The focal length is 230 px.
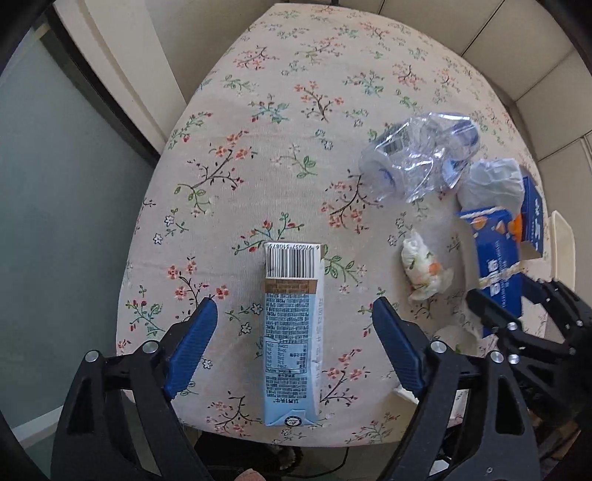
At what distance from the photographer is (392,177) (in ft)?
0.518

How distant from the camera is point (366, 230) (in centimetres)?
19.0

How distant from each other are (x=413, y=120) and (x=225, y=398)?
0.299m

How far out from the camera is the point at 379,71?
221 mm

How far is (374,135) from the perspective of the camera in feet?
0.677

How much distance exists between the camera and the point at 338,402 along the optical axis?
16.4 centimetres

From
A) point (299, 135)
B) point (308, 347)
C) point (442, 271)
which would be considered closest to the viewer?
point (308, 347)

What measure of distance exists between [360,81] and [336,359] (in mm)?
298

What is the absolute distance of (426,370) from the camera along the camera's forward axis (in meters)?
0.060

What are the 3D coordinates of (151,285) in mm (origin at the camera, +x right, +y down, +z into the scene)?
(-124, 38, 165)

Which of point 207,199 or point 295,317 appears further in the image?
point 207,199

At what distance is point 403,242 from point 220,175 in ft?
0.560

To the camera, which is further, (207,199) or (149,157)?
(149,157)

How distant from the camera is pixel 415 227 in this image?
7.68 inches

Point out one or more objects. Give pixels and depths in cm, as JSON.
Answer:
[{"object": "light-blue milk carton", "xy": [292, 333], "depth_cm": 12.0}]

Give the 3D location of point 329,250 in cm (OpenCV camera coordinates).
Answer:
(2.7, 0.7, 18.6)

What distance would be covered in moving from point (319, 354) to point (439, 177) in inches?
7.28

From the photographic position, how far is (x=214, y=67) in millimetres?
214
